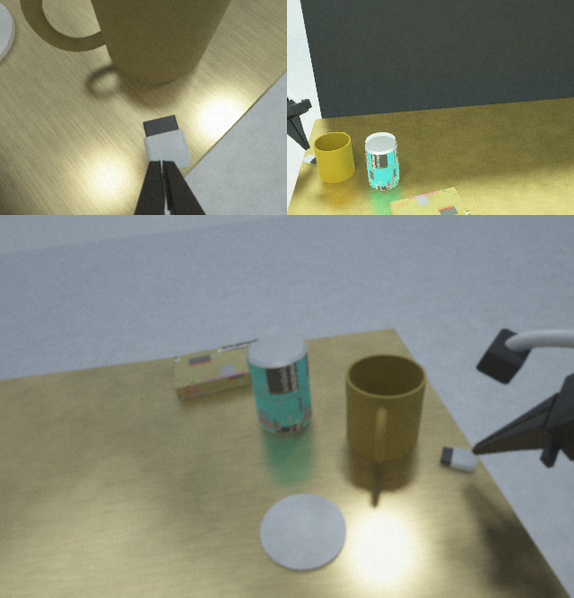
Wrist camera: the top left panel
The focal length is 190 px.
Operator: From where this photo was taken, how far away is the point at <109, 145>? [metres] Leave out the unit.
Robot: 0.137
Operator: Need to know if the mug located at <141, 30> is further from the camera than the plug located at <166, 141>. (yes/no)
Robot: no
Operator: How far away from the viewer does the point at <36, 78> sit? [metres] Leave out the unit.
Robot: 0.154
